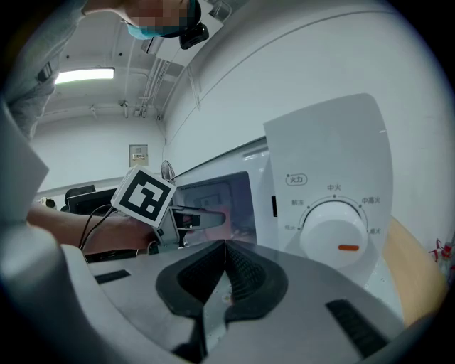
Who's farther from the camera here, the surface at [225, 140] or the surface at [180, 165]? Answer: surface at [180, 165]
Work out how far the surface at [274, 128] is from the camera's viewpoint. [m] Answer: 0.07
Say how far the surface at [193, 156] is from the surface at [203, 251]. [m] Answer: 1.54
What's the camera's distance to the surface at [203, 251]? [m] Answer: 0.08
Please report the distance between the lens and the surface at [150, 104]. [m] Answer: 1.76
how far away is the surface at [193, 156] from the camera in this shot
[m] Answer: 1.47
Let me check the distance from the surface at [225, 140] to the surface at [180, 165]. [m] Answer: 1.15
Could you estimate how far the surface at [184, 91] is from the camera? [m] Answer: 1.45
